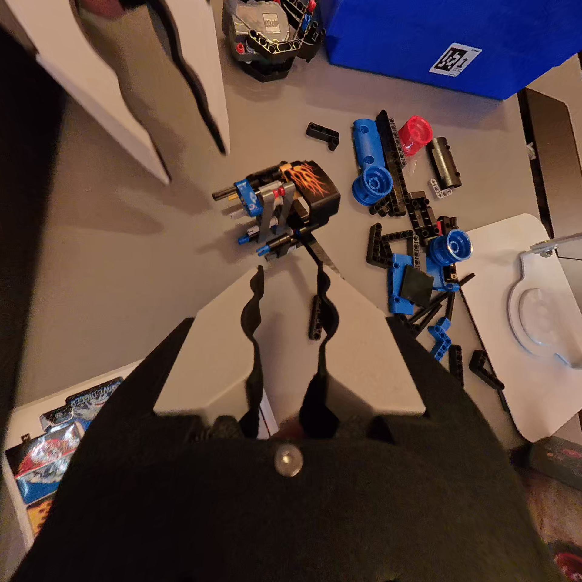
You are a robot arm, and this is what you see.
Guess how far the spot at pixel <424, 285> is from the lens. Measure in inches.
The spot at pixel <424, 285> sits about 9.0 inches away.

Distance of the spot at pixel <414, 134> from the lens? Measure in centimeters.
I'd estimate 25.5 centimeters.

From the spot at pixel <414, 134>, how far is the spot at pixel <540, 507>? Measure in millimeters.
Straight line: 358 millimeters.

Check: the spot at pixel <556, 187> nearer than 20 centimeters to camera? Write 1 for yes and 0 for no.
0

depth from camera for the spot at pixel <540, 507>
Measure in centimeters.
Roughly 20.5 centimeters.

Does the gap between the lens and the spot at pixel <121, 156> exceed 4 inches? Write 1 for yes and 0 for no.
1

